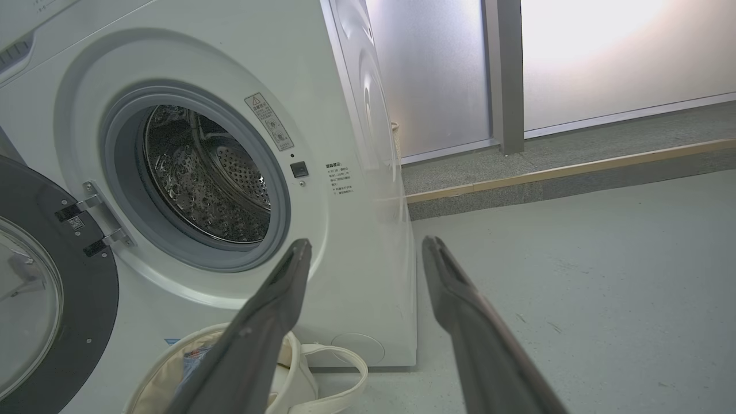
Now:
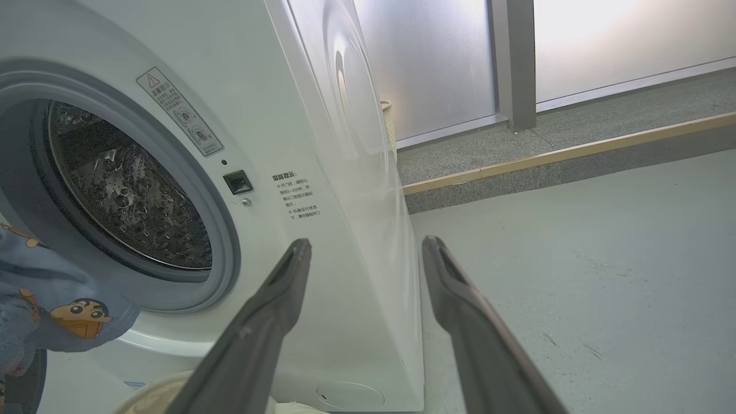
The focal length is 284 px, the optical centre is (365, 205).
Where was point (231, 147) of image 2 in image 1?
[299, 145]
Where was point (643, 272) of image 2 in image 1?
[602, 271]
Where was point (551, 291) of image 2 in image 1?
[525, 284]
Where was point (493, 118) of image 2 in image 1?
[487, 142]
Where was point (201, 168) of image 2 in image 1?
[276, 159]
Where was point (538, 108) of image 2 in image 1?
[526, 135]
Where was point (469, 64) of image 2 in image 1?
[467, 95]
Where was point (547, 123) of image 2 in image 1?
[533, 149]
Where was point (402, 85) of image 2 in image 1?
[409, 110]
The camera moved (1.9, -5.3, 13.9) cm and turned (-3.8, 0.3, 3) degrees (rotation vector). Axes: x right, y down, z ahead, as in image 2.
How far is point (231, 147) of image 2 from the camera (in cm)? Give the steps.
Same point in image 1: (299, 145)
Lens distortion: small
With the camera's turn undone = (299, 145) rotated by (3.8, -0.3, -3) degrees = (293, 129)
Shift in x = 293 - 231 = 62 px
Pixels from centre = 293 - 365 = -72 px
Depth = (focal length * move right - pixels from centre * move ahead) / shift = (284 * 1.9 - (-72) * 13.9) / 62 = (539.6 - (-1000.8)) / 62 = 1540.4 / 62 = 24.8 cm
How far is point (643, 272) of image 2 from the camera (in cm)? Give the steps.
Same point in image 1: (602, 271)
Lens distortion: too large to triangulate
Estimated depth ≈ 56.8 cm
